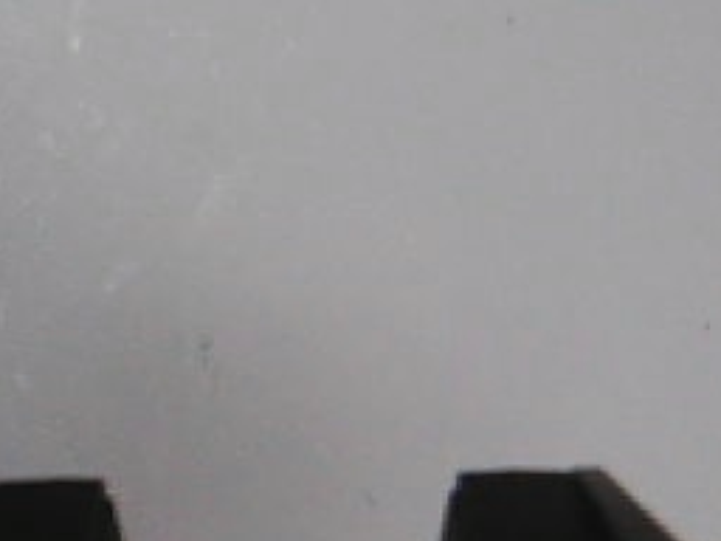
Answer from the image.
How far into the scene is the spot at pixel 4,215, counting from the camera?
29.3 cm
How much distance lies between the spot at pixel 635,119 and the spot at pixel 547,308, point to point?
5.1 cm
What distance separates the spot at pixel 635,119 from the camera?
32.1 cm
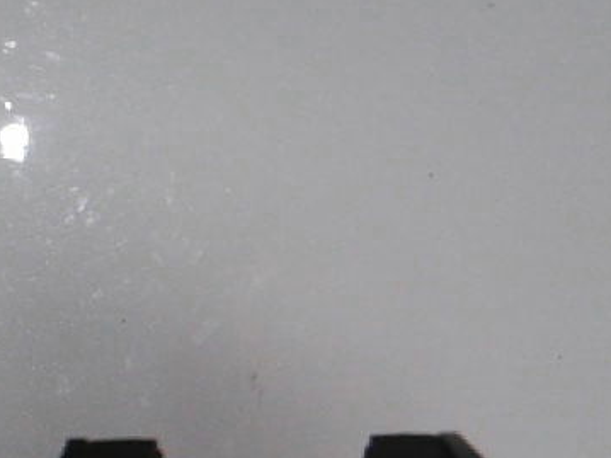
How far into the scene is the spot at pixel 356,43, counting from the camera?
35.1 cm
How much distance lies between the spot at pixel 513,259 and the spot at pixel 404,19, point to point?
11.2 cm
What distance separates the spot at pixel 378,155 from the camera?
33.1 cm
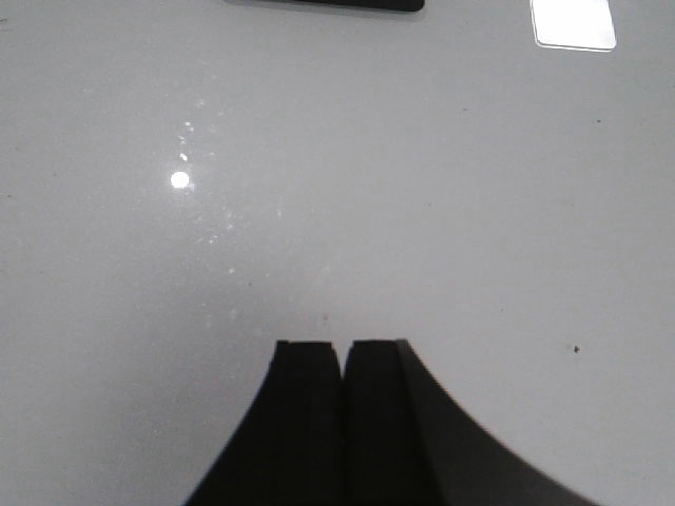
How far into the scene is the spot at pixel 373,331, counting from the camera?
31.0 cm
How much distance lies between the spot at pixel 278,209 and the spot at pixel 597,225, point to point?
21.1 cm
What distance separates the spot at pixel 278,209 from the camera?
34.0 cm
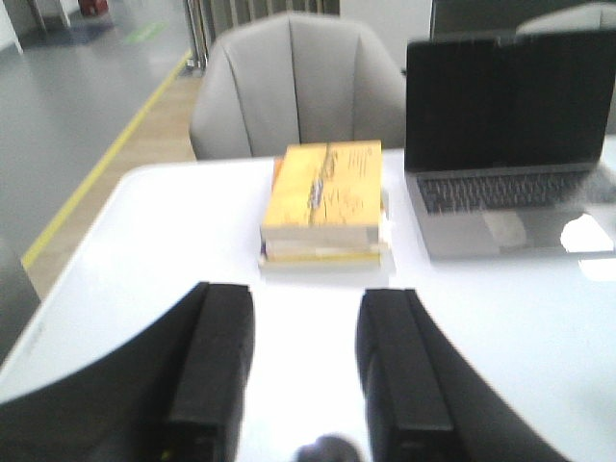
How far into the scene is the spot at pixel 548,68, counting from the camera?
68.2 cm
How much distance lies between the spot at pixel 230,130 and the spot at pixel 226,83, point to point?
9.9 cm
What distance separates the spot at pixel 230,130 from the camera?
102.2 cm
